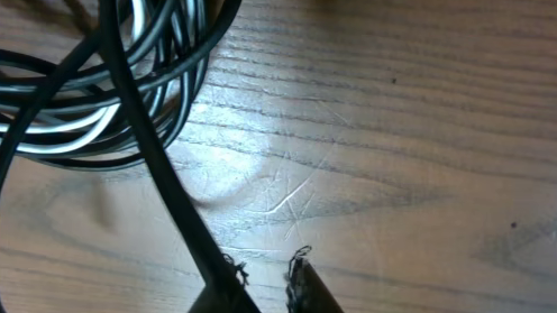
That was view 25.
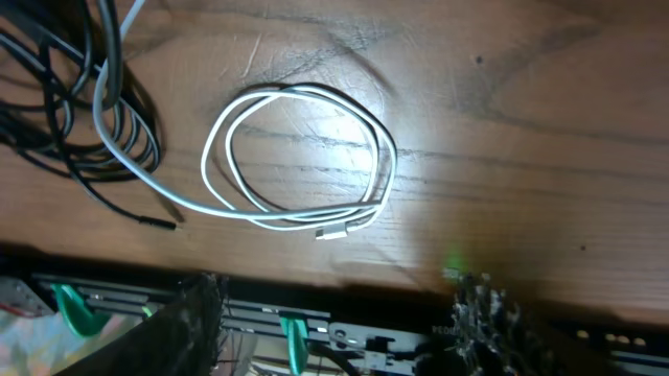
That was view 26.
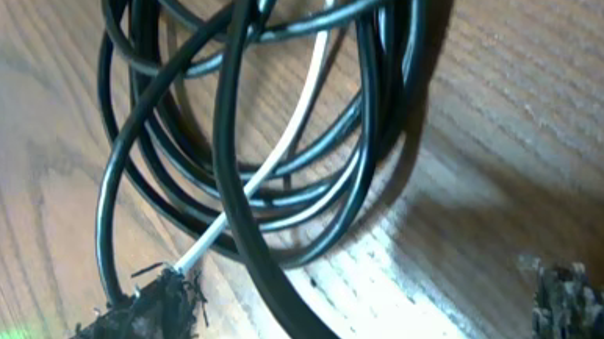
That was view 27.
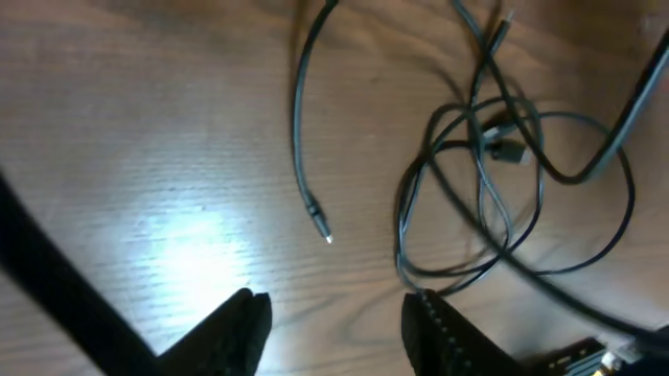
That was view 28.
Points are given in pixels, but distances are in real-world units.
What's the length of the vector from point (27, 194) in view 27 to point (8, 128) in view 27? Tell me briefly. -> Approximately 3.8 cm.
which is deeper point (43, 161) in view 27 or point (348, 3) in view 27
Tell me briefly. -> Point (43, 161) in view 27 is the more distant one.
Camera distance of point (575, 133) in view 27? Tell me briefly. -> About 9.9 cm.
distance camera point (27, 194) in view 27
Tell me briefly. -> 24.6 cm from the camera.
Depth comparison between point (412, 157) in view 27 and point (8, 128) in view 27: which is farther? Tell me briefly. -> Probably point (8, 128) in view 27.
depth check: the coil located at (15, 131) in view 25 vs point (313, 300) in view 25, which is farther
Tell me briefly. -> Looks like the coil located at (15, 131) in view 25.
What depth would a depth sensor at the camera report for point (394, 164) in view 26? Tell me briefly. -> 19.4 cm from the camera.
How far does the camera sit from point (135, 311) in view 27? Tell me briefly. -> It's 8.5 cm away.
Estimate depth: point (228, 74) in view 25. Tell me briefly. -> About 13.5 cm.
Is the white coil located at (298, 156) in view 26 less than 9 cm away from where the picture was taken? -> no
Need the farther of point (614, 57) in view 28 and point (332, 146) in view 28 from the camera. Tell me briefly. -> I think point (614, 57) in view 28.
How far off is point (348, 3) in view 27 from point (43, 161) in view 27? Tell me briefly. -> About 18.3 cm.
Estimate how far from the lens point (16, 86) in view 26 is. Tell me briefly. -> It's 21.2 cm away.
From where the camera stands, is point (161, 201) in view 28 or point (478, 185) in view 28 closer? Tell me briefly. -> Point (161, 201) in view 28 sits closer.
